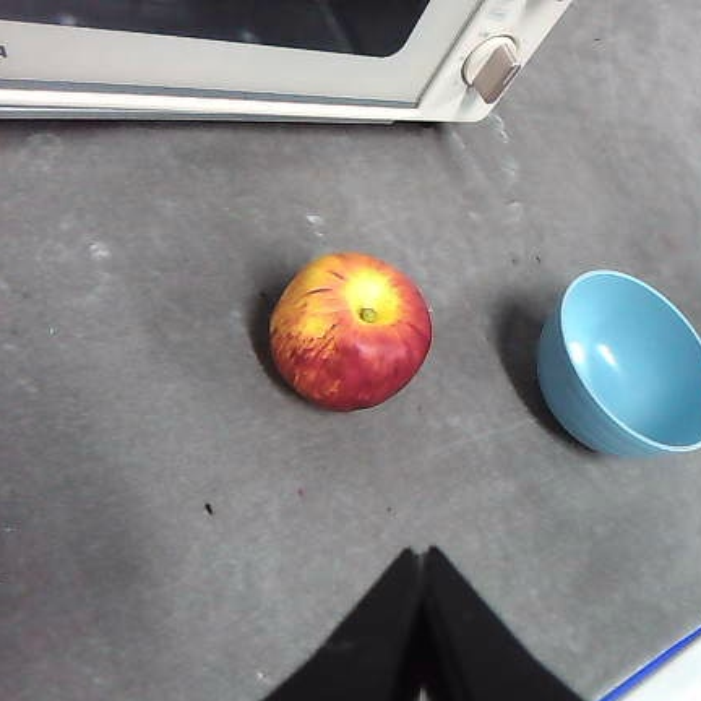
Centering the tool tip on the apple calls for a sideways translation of 3.3 centimetres to the left.
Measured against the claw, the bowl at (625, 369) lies right.
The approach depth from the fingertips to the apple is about 21.0 centimetres.
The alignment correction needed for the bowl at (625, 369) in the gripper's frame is 13.3 centimetres to the right and 8.7 centimetres down.
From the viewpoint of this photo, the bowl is 48.9 centimetres away.
